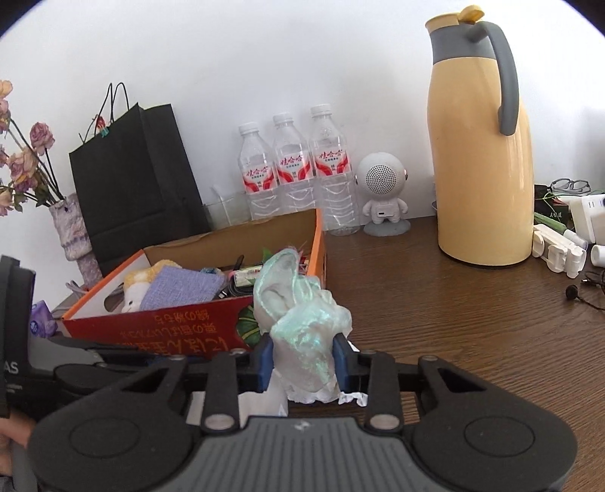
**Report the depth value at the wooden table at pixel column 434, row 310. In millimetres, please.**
251 mm

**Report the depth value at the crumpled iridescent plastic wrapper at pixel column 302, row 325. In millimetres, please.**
127 mm

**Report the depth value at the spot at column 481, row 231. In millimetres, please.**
276 mm

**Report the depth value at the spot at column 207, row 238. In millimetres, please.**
432 mm

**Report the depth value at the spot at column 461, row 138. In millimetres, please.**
248 mm

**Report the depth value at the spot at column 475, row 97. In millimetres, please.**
212 mm

